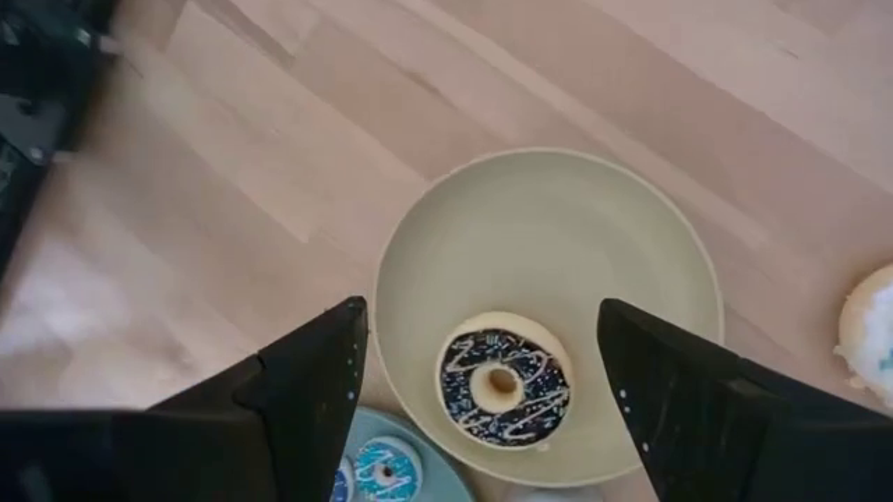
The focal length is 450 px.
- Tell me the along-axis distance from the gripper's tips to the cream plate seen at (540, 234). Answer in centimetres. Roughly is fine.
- ~17 cm
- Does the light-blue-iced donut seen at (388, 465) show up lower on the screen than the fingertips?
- yes
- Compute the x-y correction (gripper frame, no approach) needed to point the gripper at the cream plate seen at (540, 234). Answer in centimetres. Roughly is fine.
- 5 cm to the right / 3 cm down
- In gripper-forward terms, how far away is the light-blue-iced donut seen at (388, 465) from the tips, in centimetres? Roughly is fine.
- ~14 cm
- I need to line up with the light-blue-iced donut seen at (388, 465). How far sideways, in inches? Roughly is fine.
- 2 in to the left
